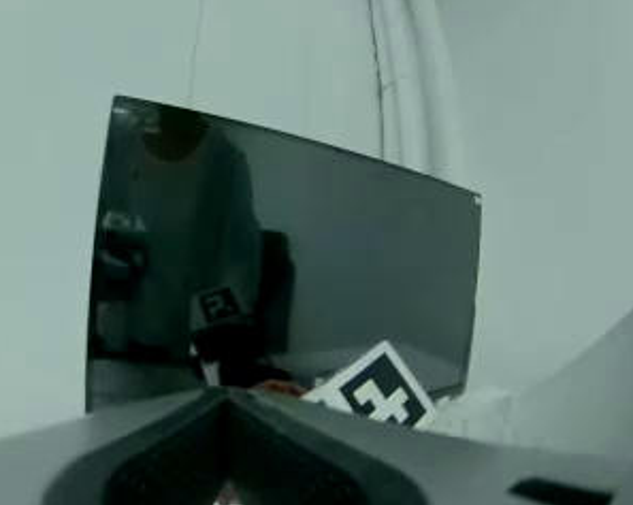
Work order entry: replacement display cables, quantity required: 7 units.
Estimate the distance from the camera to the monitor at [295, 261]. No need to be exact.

36 cm

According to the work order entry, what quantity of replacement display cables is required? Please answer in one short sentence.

The work order requires 7 units of replacement display cables.

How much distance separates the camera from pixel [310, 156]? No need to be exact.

37 cm

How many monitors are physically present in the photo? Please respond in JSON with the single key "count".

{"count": 1}

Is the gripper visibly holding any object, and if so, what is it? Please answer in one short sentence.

The gripper is not visibly holding any object.

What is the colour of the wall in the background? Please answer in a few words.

Pale, greyish white

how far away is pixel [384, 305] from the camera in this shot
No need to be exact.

45 cm

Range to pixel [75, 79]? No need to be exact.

40 cm

